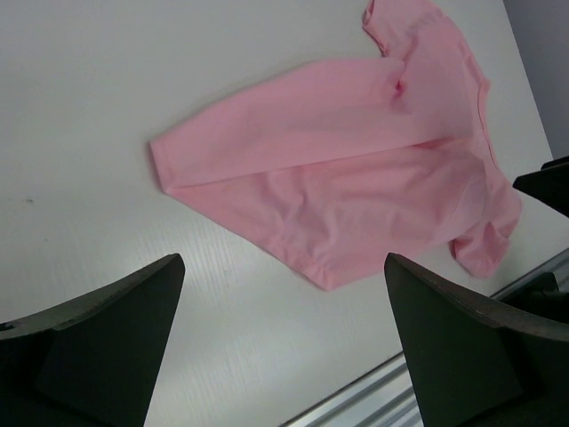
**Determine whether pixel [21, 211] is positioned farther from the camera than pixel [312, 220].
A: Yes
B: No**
B

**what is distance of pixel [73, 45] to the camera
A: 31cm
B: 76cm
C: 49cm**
A

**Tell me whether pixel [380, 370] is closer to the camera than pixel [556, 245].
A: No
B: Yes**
B

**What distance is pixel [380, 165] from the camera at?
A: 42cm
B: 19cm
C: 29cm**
A

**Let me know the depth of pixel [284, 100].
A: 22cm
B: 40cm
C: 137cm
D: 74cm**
B

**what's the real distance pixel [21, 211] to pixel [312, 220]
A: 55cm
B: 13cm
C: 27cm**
C

